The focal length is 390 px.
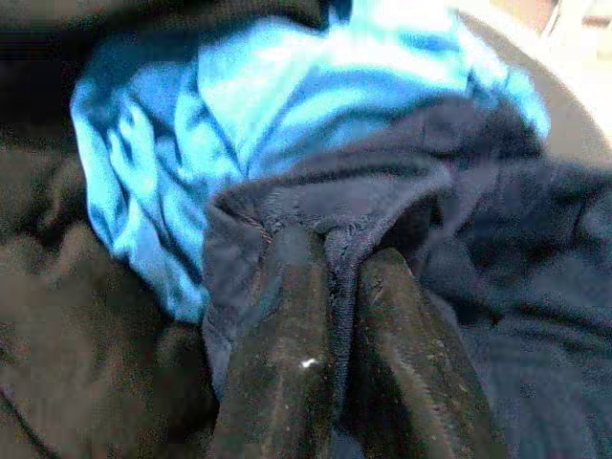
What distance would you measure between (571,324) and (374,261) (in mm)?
81

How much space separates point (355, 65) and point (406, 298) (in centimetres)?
7.8

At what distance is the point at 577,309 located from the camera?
0.373 ft

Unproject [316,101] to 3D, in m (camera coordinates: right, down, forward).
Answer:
(0.002, -0.036, 0.110)

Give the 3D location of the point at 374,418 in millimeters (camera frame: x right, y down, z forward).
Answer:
(10, 28, 58)

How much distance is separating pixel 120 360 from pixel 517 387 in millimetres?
101

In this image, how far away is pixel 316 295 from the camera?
2.43 inches

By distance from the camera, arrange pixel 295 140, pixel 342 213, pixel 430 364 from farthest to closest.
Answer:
pixel 295 140 → pixel 342 213 → pixel 430 364

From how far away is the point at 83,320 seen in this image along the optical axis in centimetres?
9.4

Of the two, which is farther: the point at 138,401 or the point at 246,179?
the point at 246,179

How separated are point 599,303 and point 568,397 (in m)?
0.039

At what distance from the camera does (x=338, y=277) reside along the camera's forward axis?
6.8 centimetres

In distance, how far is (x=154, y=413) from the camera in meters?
0.089

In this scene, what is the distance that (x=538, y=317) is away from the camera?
4.64 inches

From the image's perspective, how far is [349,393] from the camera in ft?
0.220

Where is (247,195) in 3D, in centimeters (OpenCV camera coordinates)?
(-1.5, -0.8, 9.4)

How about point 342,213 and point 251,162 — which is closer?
point 342,213

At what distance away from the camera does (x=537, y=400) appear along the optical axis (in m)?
0.098

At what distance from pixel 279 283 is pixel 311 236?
0.014 metres

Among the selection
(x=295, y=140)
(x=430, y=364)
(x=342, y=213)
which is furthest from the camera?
(x=295, y=140)

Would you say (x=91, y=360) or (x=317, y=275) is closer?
(x=317, y=275)

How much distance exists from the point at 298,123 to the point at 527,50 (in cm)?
21.3

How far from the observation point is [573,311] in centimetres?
11.4
